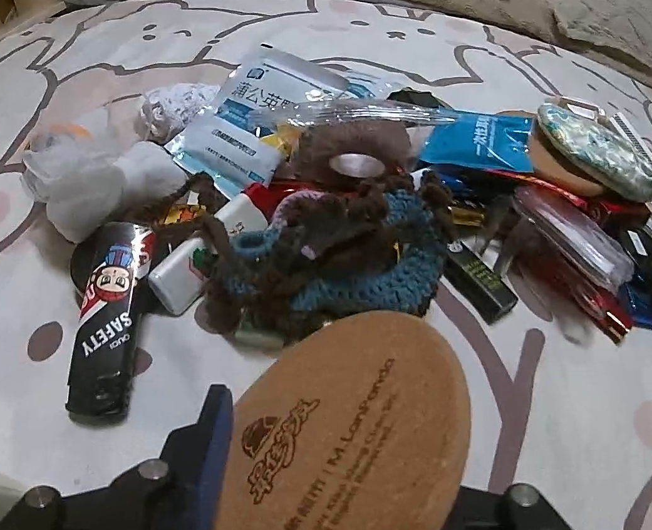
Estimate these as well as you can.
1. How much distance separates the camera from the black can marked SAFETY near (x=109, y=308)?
Approx. 130 millimetres.
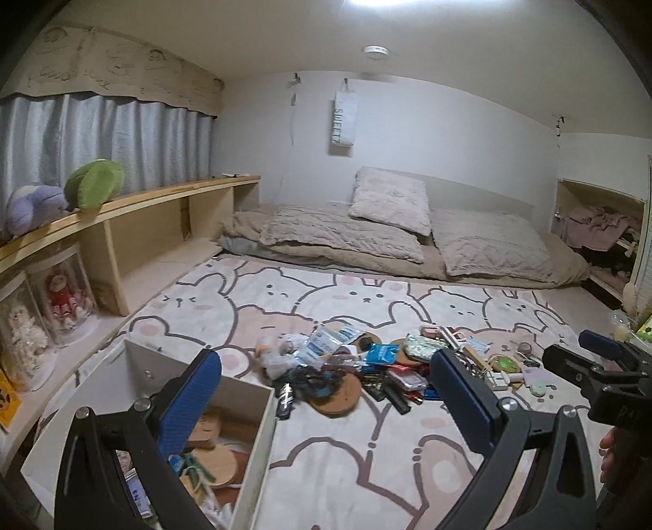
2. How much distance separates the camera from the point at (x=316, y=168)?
Approx. 1271 millimetres.
